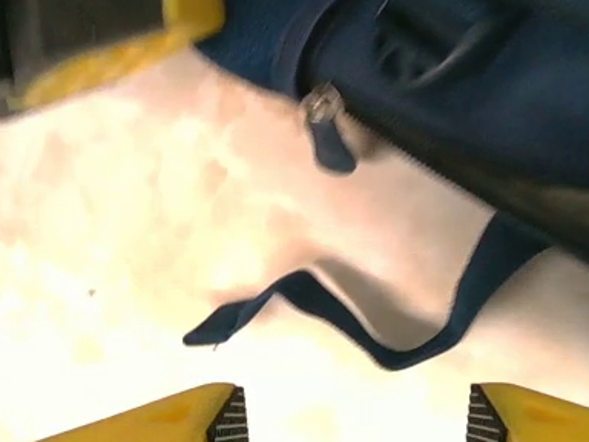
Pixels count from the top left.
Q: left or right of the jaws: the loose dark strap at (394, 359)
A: right
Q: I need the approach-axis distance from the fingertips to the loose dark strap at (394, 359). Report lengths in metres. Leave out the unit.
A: 0.082
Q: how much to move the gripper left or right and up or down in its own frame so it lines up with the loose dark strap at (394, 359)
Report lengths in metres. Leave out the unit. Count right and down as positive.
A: [0.013, 0.063]
